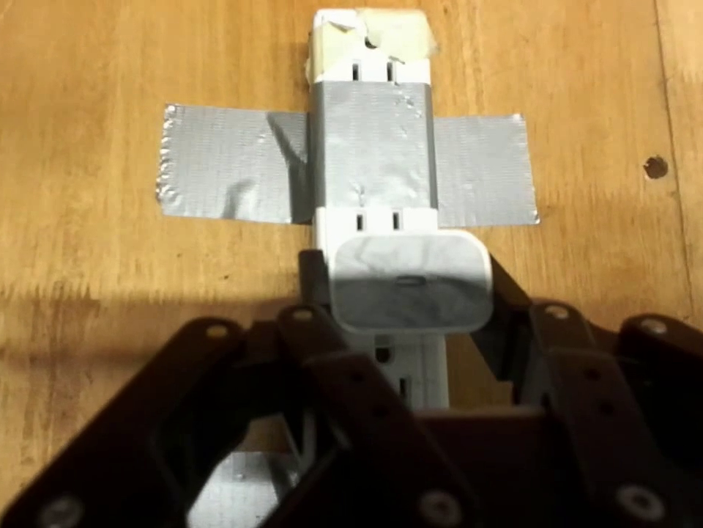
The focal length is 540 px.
The spot at pixel 187,447 — depth?
Looks like 9.3 cm.
Compare the depth of the power strip seen at 378,219 and the spot at pixel 644,432. Which is farther?
The power strip seen at 378,219 is more distant.
depth from camera for the spot at pixel 31,70
About 22.4 cm.
how about the spot at pixel 211,499, is it farther than 10 cm from the camera
True or false?
True
From this vantage point, how far off is the spot at pixel 135,271?
Its depth is about 21.2 cm.
Next, the distance between the power strip seen at 378,219 and the spot at pixel 211,499.
The distance is about 12.1 cm.
20 cm: is the spot at pixel 560,389 farther than that from the camera? True or false?
False
Depth estimate for the spot at pixel 220,61, please.
The depth is 23.4 cm.
